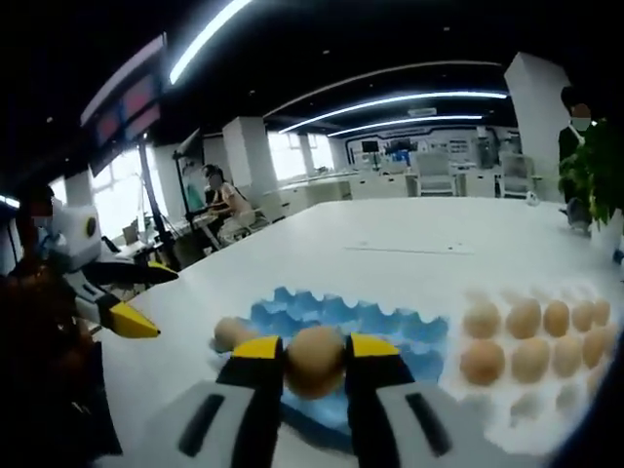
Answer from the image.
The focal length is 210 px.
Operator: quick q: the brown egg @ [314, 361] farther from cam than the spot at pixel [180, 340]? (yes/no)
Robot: No.
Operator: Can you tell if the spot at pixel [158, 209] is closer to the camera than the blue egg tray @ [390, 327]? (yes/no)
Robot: No.
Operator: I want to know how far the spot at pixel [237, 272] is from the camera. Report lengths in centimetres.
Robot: 46.6 centimetres.
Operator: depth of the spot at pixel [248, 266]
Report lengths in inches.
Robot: 19.1 inches.
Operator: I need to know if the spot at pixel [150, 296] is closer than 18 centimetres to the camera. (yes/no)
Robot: No.
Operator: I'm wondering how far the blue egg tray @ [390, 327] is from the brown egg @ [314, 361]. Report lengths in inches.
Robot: 5.4 inches.
